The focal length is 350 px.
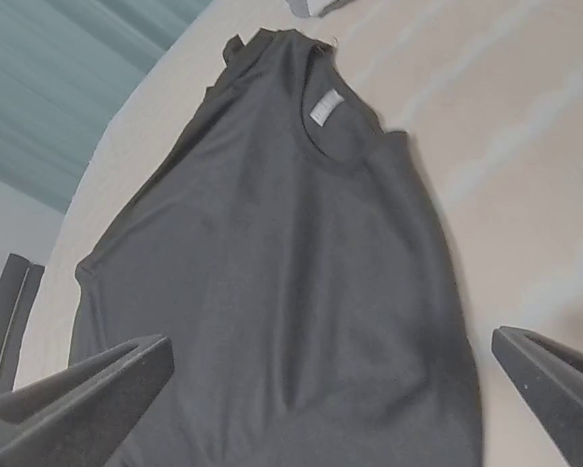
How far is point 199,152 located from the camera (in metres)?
0.447

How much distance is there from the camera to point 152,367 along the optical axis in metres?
0.092

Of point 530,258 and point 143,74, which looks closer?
point 530,258

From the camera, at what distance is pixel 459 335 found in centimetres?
14.3

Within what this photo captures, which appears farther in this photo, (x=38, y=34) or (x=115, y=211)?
(x=38, y=34)

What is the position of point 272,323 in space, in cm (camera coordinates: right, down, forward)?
(-1.2, 5.9, 23.0)

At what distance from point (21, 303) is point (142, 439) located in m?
2.467

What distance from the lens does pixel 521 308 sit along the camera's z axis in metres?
0.130

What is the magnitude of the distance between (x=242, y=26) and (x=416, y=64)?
0.508m

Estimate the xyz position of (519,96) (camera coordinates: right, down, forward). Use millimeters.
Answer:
(127, -72, 159)

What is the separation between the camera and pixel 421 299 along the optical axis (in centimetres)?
16.3

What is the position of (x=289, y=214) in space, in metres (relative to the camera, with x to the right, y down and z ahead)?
(-0.002, -0.014, 0.263)

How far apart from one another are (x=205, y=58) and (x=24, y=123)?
188.7 cm

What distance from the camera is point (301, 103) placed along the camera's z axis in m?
0.314

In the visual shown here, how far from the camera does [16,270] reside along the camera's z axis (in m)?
2.122

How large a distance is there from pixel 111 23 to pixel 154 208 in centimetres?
151.8

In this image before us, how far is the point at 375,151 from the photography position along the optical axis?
0.720 feet

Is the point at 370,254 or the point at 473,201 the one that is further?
the point at 370,254

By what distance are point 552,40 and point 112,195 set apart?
81.4cm

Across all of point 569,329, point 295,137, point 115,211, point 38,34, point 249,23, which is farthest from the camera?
point 38,34

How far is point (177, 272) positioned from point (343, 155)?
21.4cm

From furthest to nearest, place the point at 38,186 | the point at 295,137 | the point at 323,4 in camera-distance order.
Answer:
the point at 38,186
the point at 323,4
the point at 295,137

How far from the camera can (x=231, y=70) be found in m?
0.437
